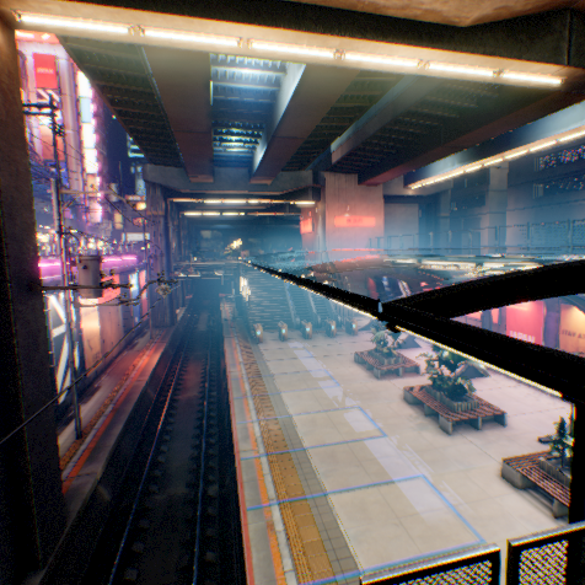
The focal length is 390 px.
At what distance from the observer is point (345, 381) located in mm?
21451

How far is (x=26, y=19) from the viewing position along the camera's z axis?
30.0 ft

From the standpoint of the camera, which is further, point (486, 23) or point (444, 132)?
point (444, 132)

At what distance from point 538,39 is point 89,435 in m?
20.8

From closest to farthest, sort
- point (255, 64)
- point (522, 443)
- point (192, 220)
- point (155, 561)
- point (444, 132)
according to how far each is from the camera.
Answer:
point (155, 561)
point (522, 443)
point (255, 64)
point (444, 132)
point (192, 220)

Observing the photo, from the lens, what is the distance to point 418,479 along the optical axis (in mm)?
11974

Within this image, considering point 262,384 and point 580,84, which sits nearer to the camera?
point 580,84

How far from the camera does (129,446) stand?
685 inches

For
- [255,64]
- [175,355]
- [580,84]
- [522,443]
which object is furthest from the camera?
[175,355]

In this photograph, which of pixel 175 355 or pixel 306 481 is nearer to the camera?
pixel 306 481

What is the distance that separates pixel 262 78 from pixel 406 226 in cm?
3051

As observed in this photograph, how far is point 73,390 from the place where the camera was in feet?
53.0

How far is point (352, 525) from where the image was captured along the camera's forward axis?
10.2 m

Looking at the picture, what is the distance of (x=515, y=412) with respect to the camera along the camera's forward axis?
1638 cm

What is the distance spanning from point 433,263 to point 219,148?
26182 mm

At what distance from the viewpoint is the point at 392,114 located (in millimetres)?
24624

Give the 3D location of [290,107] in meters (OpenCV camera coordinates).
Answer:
(0.00, -8.62, 18.57)

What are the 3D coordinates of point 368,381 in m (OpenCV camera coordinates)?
(4.23, 4.93, 21.28)

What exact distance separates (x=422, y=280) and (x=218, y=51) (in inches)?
835

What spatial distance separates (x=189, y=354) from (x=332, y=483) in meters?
23.8

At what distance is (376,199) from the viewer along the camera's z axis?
41632 mm

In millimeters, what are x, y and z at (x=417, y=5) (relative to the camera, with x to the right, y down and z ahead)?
(3029, -6888, 9310)

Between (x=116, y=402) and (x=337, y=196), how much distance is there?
29070 mm
